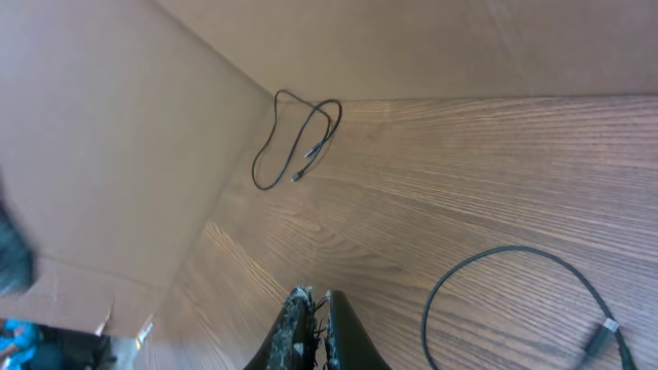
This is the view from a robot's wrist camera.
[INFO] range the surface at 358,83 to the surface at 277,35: 16.8 cm
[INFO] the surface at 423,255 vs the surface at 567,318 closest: the surface at 567,318
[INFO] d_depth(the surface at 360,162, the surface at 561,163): 23.3 cm
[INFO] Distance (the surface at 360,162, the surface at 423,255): 21.5 cm
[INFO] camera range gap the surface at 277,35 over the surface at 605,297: 31.5 cm
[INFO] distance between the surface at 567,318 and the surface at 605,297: 3.4 cm
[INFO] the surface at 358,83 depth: 60.1 cm
